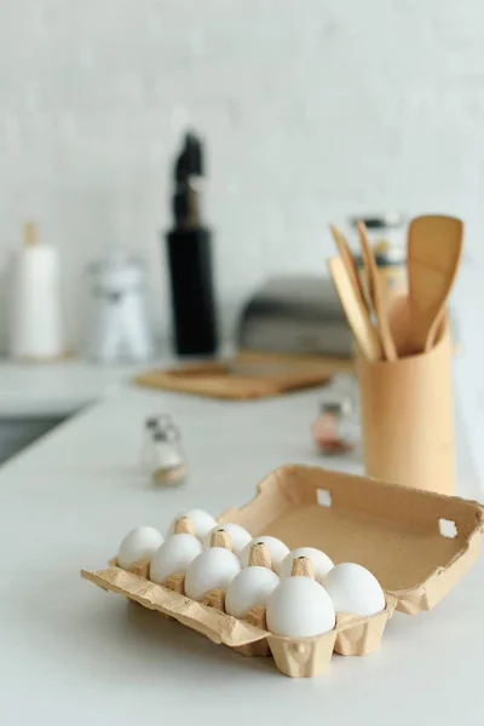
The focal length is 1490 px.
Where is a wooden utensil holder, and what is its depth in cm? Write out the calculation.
Pixel: (409, 419)
Edges: (407, 357), (414, 487)
Apparent size = sqrt((414 - 407)^2 + (487 - 357)^2) = 130 px
Actual size ≈ 12.3 cm
Depth = focal length * actual size / apparent size = 1490 * 12.3 / 130 = 141.0 cm
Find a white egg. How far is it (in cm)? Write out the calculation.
Pixel: (300, 609)
Edges: (266, 608), (334, 611)
Apparent size = sqrt((334 - 266)^2 + (611 - 608)^2) = 68 px
Actual size ≈ 4.9 cm
Depth = focal length * actual size / apparent size = 1490 * 4.9 / 68 = 107.4 cm
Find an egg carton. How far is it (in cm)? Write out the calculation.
Pixel: (246, 631)
Edges: (81, 572), (374, 650)
Apparent size = sqrt((374 - 81)^2 + (650 - 572)^2) = 303 px
Actual size ≈ 22.4 cm
Depth = focal length * actual size / apparent size = 1490 * 22.4 / 303 = 110.2 cm
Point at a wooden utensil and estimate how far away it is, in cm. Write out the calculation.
Pixel: (378, 297)
Edges: (361, 222), (392, 362)
Apparent size = sqrt((392 - 361)^2 + (362 - 222)^2) = 143 px
Actual size ≈ 13.5 cm
Depth = focal length * actual size / apparent size = 1490 * 13.5 / 143 = 140.7 cm
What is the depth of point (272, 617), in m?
1.082
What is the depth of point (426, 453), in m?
1.413
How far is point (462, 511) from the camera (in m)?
1.217
